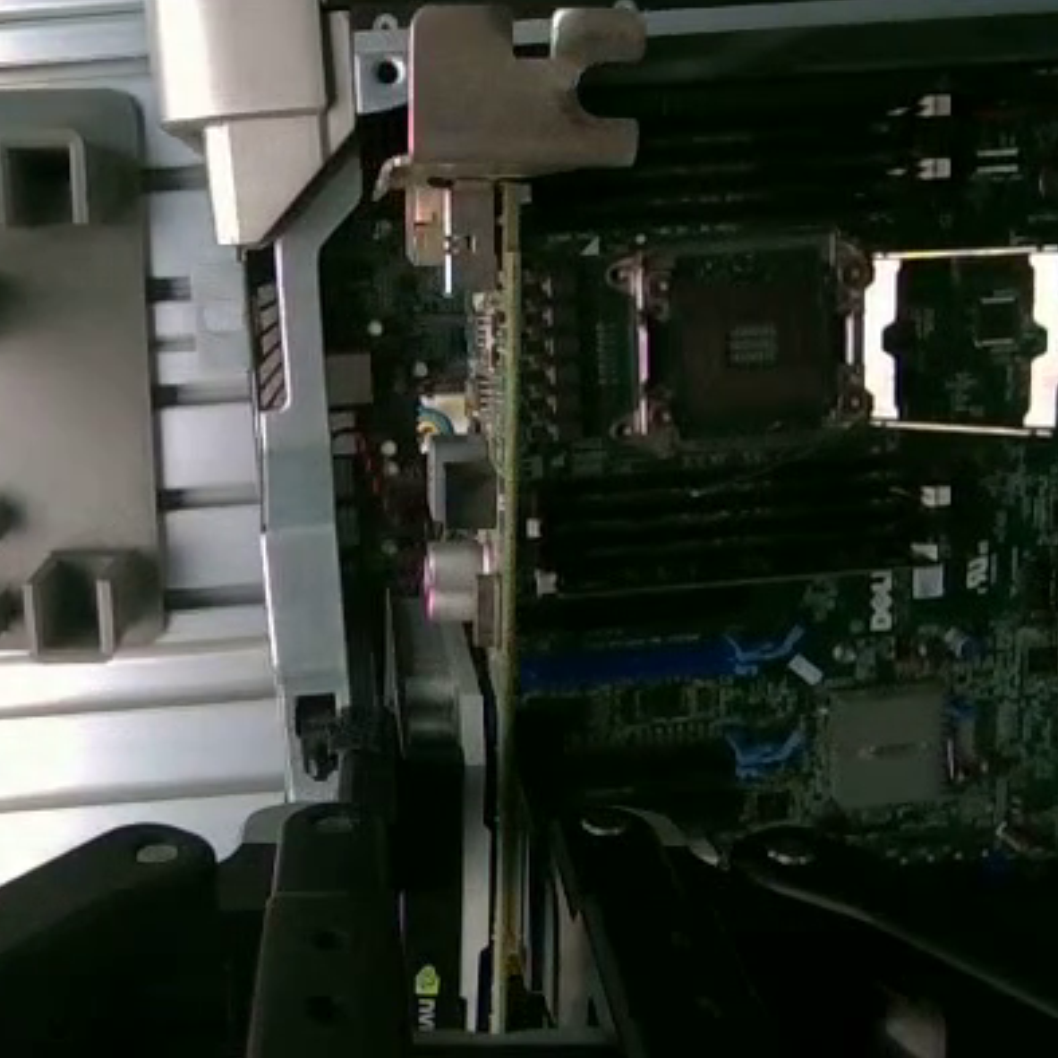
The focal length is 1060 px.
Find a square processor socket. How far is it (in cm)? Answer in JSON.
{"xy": [747, 323], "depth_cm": 37.8}
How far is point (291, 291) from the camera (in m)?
0.241
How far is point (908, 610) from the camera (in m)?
0.400
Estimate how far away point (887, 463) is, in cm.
38.7
